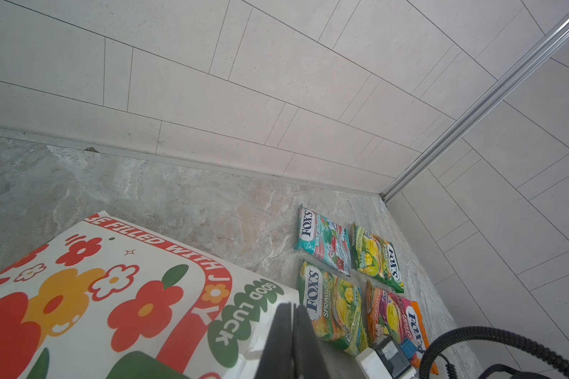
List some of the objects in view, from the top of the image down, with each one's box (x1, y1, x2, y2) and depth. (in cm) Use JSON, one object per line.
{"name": "Fox's candy bag", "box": [295, 205, 351, 276], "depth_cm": 58.7}
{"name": "Fox's candy bag", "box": [349, 223, 404, 293], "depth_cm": 62.8}
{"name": "Fox's candy bag", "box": [298, 261, 367, 356], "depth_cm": 48.8}

